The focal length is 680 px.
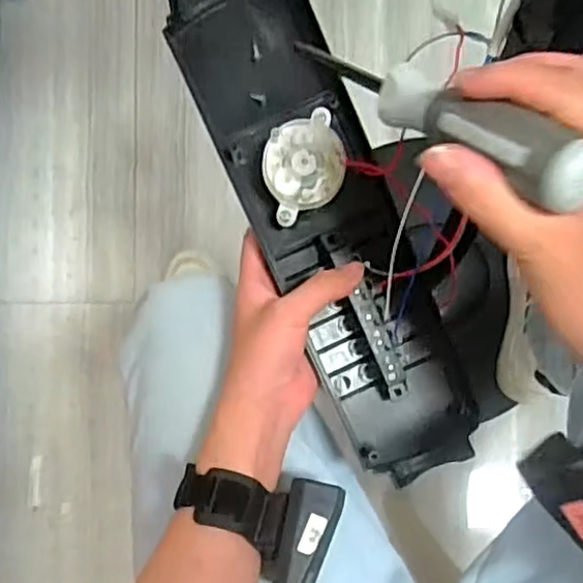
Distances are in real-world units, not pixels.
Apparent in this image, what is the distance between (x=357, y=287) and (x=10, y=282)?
0.75 meters

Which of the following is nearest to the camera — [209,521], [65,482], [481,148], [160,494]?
[481,148]

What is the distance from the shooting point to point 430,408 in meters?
0.47

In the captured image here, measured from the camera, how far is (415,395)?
47.4cm

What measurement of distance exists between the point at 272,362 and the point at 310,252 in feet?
0.30

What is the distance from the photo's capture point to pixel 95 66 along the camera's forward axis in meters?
1.16

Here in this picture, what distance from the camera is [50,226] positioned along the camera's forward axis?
1.07 metres

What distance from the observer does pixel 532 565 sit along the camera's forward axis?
17.62 inches

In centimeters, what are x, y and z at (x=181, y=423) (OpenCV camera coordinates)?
(-7.4, 8.9, 45.1)

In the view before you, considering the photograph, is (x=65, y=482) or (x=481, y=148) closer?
(x=481, y=148)

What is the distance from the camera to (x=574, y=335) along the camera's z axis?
0.29 metres

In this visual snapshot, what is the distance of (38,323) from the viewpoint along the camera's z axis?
3.415 feet

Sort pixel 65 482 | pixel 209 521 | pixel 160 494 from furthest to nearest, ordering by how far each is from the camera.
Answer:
pixel 65 482
pixel 160 494
pixel 209 521

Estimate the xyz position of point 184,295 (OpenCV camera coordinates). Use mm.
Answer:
(-74, 5, 482)

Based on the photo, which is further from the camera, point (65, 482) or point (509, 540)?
point (65, 482)

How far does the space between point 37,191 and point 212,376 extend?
0.73 metres

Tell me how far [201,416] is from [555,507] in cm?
23.1

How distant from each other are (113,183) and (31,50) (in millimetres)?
244

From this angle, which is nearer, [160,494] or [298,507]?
[298,507]

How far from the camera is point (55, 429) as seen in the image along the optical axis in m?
1.02

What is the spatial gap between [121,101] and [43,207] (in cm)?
20.4

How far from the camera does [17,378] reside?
3.360 feet

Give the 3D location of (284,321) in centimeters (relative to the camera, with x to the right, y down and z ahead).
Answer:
(-0.4, 2.0, 41.6)
